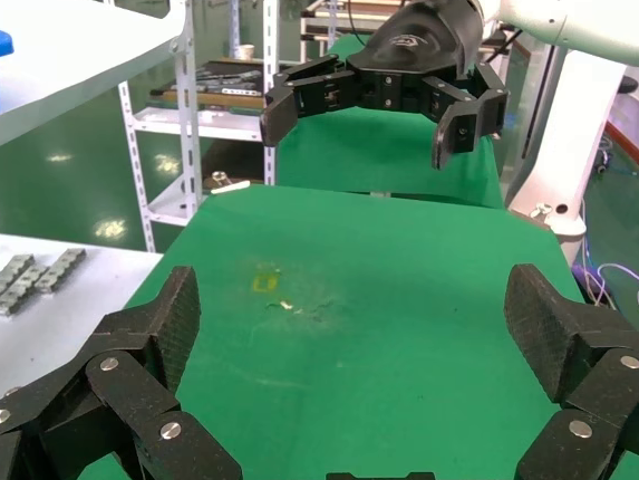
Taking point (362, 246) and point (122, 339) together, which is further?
point (362, 246)

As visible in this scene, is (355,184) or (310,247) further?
(355,184)

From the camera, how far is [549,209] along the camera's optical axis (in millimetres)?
1750

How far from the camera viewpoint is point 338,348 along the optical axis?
54.3cm

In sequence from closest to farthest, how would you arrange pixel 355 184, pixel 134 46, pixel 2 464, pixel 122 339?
pixel 2 464, pixel 122 339, pixel 134 46, pixel 355 184

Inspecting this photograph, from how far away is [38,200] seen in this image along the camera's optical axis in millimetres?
2361

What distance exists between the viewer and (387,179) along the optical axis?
138.2cm

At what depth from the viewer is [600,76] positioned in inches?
60.46

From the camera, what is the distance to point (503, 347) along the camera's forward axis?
0.559 m

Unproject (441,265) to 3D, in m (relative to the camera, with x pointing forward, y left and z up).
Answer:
(0.693, -0.173, -0.036)

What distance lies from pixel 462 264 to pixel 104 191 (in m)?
2.215

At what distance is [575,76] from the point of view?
1.555 m

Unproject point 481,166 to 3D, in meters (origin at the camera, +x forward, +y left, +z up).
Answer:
(1.240, -0.411, 0.186)

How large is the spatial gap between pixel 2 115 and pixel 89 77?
0.119 metres

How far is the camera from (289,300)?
0.606 m

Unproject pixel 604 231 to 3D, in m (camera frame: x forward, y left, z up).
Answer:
(2.468, -1.454, 0.042)

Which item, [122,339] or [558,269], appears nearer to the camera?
[122,339]

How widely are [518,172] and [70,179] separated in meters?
2.182

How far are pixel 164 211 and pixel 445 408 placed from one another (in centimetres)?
129.5

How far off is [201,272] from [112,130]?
2.870 m

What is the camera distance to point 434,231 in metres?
0.769

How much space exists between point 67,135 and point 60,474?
337.7 centimetres

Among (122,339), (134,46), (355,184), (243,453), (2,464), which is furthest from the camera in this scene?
(355,184)
